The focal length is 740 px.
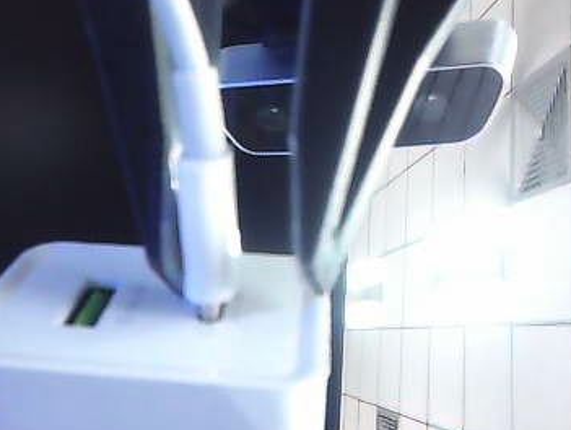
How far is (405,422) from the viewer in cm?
432.9

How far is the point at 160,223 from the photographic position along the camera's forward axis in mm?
103

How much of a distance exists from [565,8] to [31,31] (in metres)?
3.386

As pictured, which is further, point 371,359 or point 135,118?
point 371,359

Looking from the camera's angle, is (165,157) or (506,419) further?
(506,419)

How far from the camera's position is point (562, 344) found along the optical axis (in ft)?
10.004

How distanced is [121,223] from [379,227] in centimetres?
478.8

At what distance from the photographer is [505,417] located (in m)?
3.357

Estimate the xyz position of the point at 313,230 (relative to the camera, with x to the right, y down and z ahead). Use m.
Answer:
(0.004, 0.002, 0.102)

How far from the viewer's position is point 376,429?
15.546 feet

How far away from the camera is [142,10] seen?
0.102 meters

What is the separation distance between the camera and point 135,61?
0.103 metres

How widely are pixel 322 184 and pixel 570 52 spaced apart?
3.516 meters

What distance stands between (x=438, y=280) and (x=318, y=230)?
4.174 m

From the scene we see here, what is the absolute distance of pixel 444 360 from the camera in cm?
399.6

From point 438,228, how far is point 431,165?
427mm

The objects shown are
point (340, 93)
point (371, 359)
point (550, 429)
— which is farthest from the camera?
point (371, 359)

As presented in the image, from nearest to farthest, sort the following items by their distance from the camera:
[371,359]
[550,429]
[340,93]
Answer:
[340,93] < [550,429] < [371,359]

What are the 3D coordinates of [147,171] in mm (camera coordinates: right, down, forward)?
(-20, -6, 104)

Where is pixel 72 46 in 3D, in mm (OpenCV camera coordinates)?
(-124, -98, 421)

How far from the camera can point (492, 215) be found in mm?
3745

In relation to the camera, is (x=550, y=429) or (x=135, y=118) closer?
(x=135, y=118)

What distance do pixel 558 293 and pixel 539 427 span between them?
0.539 meters
